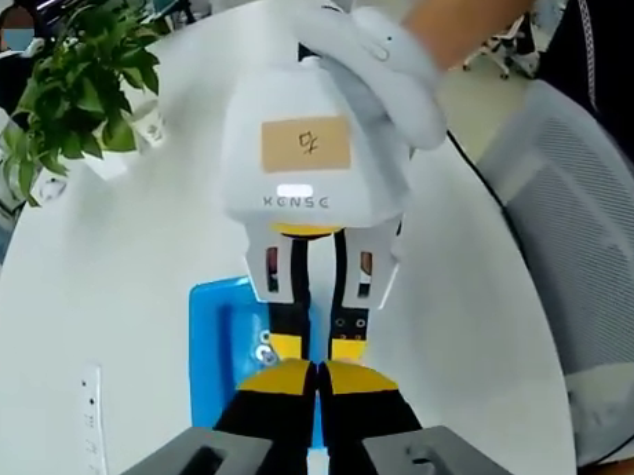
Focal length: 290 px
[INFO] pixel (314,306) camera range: 0.31 meters
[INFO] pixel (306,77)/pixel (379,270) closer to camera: pixel (306,77)
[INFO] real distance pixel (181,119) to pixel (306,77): 0.61 meters
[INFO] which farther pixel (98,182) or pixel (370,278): pixel (98,182)
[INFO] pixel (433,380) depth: 0.24 meters
